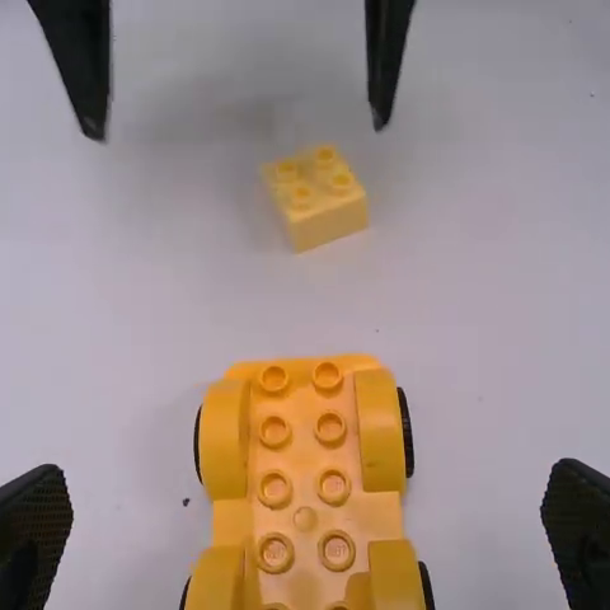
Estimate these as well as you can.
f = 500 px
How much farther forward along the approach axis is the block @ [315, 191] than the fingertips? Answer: around 0.124 m
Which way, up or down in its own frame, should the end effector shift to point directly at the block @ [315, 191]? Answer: up
